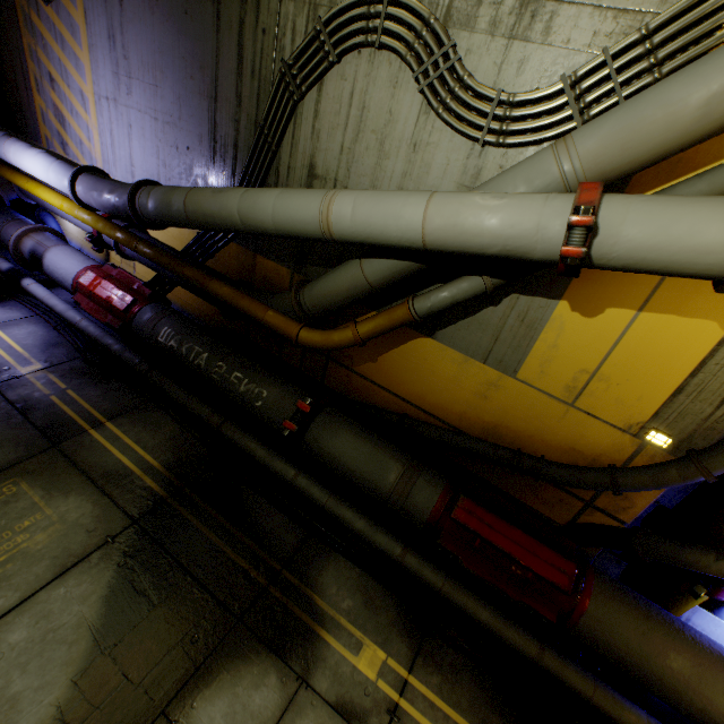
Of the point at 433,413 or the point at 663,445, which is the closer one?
the point at 663,445

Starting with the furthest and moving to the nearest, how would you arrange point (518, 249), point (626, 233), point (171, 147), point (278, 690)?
point (171, 147) > point (278, 690) > point (518, 249) > point (626, 233)

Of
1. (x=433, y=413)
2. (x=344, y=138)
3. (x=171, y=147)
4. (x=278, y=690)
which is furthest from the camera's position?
(x=171, y=147)

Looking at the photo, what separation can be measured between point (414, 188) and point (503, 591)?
4.36 metres

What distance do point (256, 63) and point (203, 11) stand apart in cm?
104

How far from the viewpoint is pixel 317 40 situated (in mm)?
3949

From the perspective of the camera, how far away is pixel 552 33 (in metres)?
3.05

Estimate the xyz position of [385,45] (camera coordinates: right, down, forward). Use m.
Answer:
(0.23, -3.18, 3.64)

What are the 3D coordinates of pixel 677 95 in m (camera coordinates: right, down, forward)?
(2.03, -1.72, 2.34)

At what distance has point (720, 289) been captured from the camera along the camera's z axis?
2336 millimetres

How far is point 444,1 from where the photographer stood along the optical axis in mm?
3342

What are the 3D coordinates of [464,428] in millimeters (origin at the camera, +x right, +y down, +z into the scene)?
(1372, 887, 4852)

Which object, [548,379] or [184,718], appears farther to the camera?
[548,379]

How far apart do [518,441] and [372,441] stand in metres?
1.83

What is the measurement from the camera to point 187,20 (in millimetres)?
4758

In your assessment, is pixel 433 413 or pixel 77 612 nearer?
pixel 77 612

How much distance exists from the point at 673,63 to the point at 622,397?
2.84 meters

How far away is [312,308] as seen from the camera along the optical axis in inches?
177

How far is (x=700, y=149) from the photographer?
287cm

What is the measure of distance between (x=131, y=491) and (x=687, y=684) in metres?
5.70

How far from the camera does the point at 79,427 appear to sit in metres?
4.55

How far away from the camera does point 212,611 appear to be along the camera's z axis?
3303 millimetres

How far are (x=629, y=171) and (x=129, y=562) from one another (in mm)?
5409
